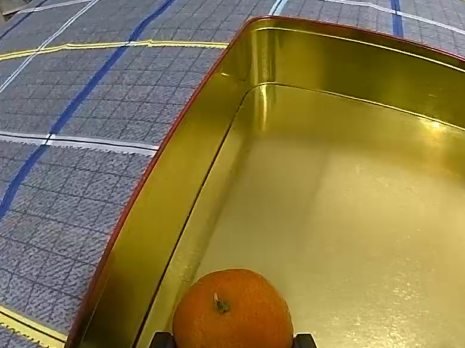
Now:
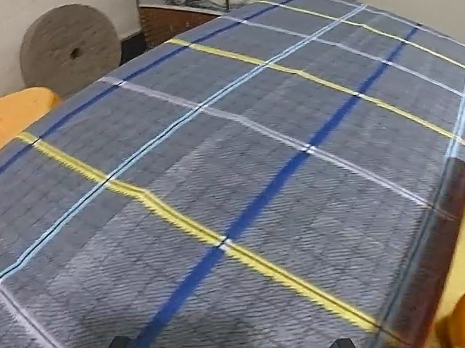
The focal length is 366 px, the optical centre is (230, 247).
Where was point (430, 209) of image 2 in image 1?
hidden
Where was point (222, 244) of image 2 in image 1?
out of view
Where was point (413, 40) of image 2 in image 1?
out of view
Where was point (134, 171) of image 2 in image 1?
out of view
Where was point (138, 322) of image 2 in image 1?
out of view
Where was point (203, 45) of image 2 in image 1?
out of view
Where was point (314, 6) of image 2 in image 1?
out of view
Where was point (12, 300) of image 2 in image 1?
out of view
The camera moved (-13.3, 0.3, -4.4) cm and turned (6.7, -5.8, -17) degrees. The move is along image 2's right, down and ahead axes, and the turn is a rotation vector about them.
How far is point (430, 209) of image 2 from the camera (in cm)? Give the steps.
Same point in image 1: hidden, so can't triangulate
Estimated depth ≈ 23.2 cm
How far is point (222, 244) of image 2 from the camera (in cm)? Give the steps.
Same point in image 1: out of view, so can't triangulate
Estimated depth ≈ 21.8 cm
